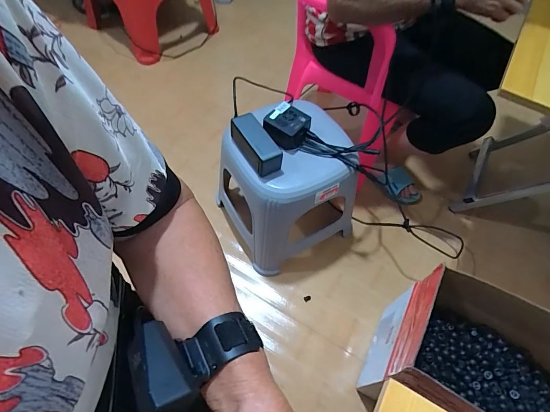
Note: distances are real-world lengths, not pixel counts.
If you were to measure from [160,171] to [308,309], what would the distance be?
630 millimetres

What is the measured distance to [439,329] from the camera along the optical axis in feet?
2.10

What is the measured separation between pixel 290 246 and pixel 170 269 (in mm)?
533

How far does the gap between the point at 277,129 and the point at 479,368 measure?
0.59 m

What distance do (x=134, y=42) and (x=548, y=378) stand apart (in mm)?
1510

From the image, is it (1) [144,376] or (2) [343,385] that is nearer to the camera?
(1) [144,376]

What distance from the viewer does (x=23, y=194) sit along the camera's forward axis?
17.0 centimetres

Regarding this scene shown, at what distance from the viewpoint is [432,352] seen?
24.38 inches

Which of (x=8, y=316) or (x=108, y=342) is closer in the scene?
(x=8, y=316)

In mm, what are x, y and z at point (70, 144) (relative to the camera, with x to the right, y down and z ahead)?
(-111, -34, 185)

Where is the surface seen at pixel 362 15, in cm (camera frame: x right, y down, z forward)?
(16.3, -35.6, 60.9)

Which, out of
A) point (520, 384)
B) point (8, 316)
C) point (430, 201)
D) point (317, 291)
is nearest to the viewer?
point (8, 316)

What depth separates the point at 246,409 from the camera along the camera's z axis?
222mm

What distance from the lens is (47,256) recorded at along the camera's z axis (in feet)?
0.61

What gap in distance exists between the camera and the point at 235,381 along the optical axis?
23.4cm

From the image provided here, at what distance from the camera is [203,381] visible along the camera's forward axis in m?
0.24

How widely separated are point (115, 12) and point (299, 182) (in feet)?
3.18

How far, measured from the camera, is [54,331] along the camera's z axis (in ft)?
0.64

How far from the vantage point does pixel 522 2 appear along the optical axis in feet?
1.87

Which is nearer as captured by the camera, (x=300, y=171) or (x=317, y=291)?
(x=300, y=171)

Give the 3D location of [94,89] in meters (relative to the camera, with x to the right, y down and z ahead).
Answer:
(-0.110, -0.071, 0.206)

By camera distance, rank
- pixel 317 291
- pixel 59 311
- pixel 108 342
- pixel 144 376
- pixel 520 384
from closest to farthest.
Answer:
pixel 59 311, pixel 144 376, pixel 108 342, pixel 520 384, pixel 317 291

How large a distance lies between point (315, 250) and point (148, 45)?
3.079 feet
